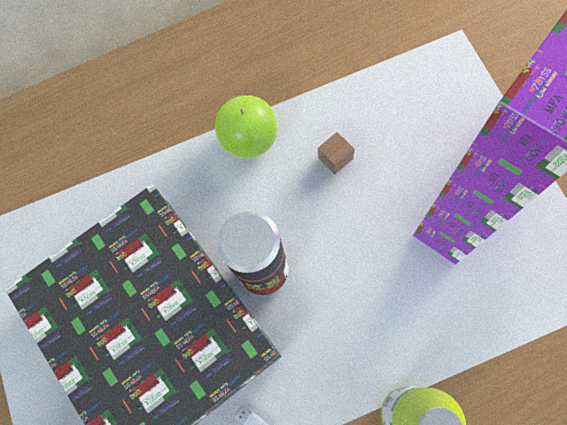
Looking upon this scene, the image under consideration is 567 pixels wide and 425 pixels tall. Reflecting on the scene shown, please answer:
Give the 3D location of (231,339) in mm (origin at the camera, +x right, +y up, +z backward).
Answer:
(-48, -118, -498)

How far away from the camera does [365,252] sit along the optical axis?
0.574 meters

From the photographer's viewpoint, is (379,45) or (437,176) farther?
(379,45)

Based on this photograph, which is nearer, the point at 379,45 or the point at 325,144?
the point at 325,144

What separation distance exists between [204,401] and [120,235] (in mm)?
180

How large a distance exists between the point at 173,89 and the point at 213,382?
1.144ft

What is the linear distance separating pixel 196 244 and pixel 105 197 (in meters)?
0.152

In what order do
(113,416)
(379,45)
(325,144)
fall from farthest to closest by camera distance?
1. (379,45)
2. (325,144)
3. (113,416)

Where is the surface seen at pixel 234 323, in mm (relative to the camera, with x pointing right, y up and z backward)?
(-46, -104, -503)

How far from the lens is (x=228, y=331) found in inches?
19.72

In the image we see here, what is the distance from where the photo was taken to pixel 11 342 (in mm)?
570

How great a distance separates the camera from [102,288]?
521 millimetres

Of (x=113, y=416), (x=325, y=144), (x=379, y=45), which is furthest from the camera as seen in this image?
(x=379, y=45)

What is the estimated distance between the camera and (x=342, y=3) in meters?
0.669

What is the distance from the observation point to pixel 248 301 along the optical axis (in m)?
0.567

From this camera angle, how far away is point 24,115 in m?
0.651

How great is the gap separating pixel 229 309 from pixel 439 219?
8.31 inches

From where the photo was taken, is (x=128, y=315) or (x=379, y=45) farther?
(x=379, y=45)

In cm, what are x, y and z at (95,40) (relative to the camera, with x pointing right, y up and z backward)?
(-30.7, 28.1, -88.0)

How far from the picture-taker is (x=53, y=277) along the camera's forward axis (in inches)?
20.75

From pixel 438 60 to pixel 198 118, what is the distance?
0.291 metres

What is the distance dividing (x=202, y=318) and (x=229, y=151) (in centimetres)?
18.3

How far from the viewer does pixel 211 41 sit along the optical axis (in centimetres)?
66.5
